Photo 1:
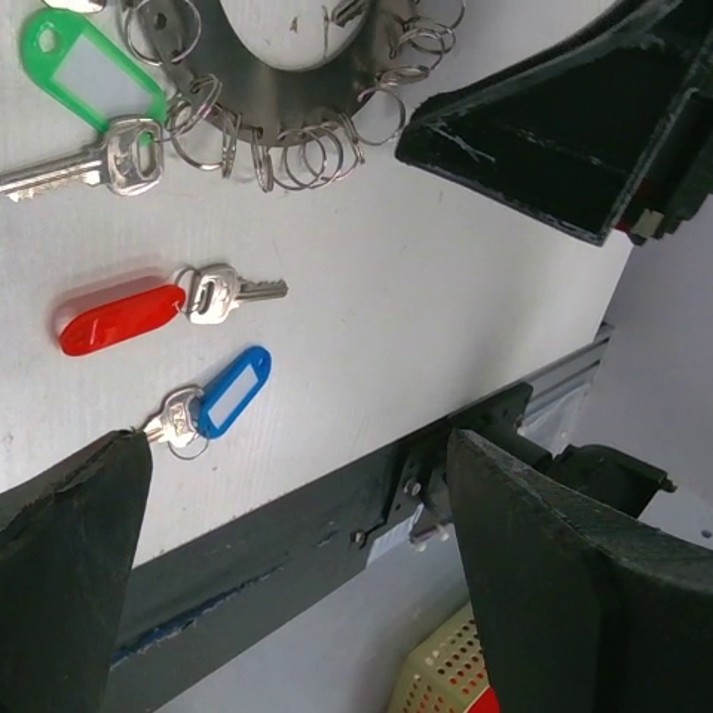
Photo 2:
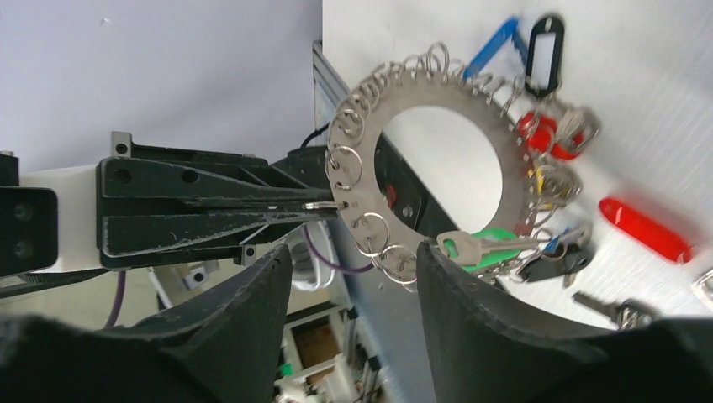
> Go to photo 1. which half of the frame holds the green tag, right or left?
left
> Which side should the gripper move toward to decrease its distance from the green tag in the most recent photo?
right
